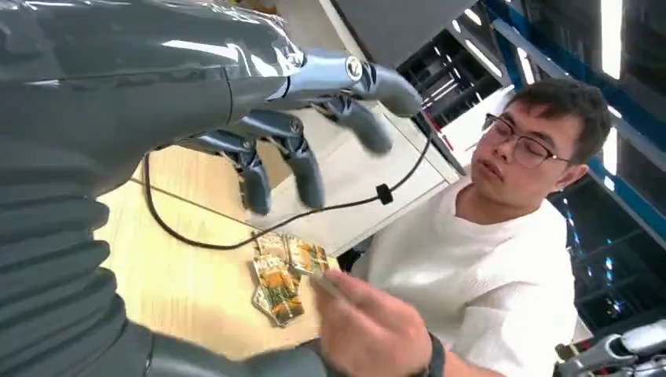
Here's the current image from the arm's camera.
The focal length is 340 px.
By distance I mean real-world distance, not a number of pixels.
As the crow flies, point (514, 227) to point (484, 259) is 7.3 cm.
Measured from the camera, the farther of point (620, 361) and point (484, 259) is point (620, 361).
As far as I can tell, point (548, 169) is 49.7 cm from the camera.
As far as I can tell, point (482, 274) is 52.8 cm from the camera.
